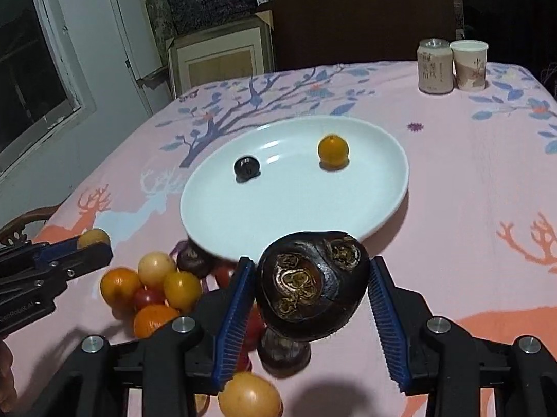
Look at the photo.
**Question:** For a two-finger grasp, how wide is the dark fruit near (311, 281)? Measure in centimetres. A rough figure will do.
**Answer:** Probably around 4 cm.

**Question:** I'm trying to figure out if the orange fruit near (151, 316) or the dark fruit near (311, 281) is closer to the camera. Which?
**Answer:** The dark fruit, I think.

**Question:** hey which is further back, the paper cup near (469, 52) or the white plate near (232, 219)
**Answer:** The paper cup lies farther out.

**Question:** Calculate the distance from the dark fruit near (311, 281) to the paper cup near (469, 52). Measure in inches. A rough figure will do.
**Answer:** Best guess: 20 in.

